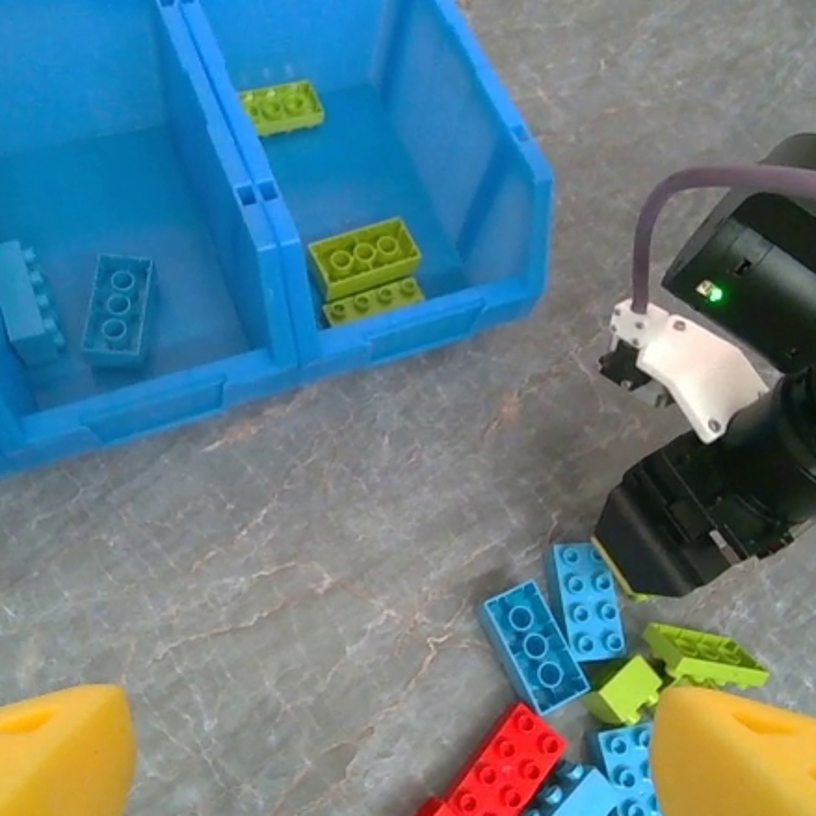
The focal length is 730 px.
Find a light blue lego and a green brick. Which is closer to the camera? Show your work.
Light blue lego: at (528, 642), depth ~ 39.6 cm
Green brick: at (355, 261), depth ~ 45.3 cm
Depths: 39.6 < 45.3
Closer to the camera: light blue lego
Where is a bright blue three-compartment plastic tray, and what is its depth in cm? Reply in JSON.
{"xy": [75, 129], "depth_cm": 46.9}
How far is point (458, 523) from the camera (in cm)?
42.7
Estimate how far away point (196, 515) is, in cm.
40.7
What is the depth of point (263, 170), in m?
0.36
